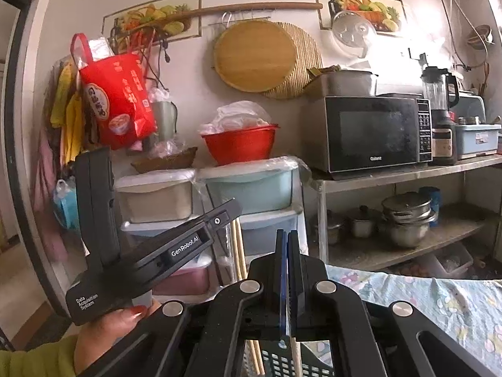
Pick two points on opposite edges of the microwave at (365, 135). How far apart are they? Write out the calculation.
Physical size ~ 25.2 cm
Edges: (364, 96), (366, 169)
Size in the image = sqrt((366 - 364)**2 + (169 - 96)**2) = 73 px
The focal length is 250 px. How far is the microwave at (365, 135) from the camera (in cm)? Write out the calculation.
Depth = focal length * physical size / size in the image = 250 * 25.2 / 73 = 86.3 cm
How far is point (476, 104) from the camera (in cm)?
106.0
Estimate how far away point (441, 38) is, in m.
1.165
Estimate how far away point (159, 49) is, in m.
0.943
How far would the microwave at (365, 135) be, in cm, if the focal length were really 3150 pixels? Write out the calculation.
Depth = focal length * physical size / size in the image = 3150 * 25.2 / 73 = 1087.4 cm
